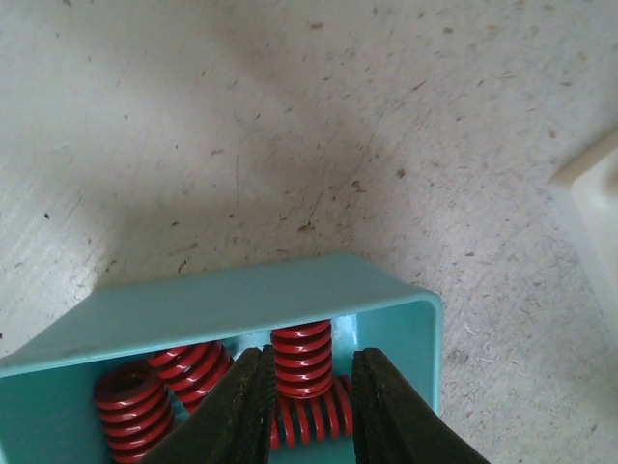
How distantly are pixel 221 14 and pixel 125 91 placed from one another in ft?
0.17

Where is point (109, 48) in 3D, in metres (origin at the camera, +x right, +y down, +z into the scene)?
(-0.082, -0.075, 0.148)

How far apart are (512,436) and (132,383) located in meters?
0.25

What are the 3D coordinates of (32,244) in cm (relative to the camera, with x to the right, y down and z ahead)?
(-12.2, 0.3, 16.0)

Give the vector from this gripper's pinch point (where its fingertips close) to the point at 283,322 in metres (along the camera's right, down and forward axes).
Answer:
(-0.010, -0.007, 0.021)

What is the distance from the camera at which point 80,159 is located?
6.13 inches

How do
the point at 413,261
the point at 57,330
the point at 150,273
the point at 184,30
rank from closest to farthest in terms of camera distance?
1. the point at 57,330
2. the point at 184,30
3. the point at 150,273
4. the point at 413,261

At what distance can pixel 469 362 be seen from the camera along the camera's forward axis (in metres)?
0.23

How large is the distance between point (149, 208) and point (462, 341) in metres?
0.19

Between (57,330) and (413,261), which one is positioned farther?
(413,261)

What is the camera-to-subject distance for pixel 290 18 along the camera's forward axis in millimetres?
160

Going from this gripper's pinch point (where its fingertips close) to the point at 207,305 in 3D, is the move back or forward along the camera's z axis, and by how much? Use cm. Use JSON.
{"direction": "forward", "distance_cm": 4.0}

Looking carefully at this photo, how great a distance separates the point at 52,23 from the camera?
0.14m

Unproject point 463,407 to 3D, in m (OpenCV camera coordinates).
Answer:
(0.096, 0.110, 0.242)

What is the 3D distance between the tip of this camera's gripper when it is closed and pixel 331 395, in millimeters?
96

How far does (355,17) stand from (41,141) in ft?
0.47

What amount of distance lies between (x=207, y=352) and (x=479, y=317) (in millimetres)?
159

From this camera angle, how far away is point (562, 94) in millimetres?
200

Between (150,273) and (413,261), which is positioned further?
(413,261)

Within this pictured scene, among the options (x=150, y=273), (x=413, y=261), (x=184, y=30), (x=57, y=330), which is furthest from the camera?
(x=413, y=261)

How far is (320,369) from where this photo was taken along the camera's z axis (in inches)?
6.49

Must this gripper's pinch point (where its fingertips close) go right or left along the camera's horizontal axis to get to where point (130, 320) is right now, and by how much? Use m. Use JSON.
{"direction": "left", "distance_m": 0.064}

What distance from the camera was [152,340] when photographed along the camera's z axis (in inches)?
4.33

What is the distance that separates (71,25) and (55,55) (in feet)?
0.04

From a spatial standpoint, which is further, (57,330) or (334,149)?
(334,149)

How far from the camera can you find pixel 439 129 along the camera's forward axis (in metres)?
0.19

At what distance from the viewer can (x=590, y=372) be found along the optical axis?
26.0 centimetres
